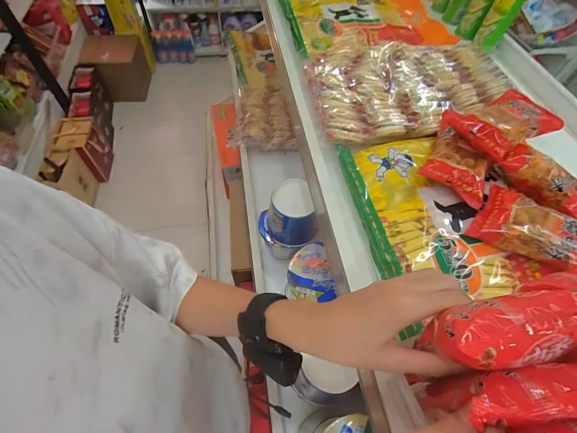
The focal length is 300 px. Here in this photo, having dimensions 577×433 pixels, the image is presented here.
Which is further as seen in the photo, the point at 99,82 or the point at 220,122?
the point at 99,82

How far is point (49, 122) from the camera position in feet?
5.861

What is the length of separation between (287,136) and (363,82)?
35.4 cm

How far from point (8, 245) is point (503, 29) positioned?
1.085m

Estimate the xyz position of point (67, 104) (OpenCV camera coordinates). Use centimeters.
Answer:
(-147.0, -74.6, 198.2)

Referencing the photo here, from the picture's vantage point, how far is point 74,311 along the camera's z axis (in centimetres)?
21.2

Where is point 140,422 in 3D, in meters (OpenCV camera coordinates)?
(-0.121, 0.168, 0.244)

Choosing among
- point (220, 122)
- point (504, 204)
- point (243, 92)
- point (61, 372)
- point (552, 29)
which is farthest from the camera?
point (552, 29)

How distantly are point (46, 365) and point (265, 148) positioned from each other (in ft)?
2.715

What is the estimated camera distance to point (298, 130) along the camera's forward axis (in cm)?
93.3

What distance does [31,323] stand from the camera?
7.18 inches

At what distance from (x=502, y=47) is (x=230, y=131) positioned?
0.946 m

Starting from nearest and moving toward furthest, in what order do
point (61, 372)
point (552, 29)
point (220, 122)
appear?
point (61, 372), point (220, 122), point (552, 29)

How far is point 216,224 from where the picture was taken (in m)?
1.454

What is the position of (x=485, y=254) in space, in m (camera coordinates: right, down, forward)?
(0.297, 0.057, 0.448)

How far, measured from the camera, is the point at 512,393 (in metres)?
0.195

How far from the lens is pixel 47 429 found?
17.2 centimetres

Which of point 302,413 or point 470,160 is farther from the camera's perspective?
point 302,413

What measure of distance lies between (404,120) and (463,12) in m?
0.597

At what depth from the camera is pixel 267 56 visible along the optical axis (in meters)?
1.172

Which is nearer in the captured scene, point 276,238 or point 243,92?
point 276,238

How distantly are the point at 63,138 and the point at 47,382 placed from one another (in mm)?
2107

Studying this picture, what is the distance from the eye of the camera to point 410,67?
654mm
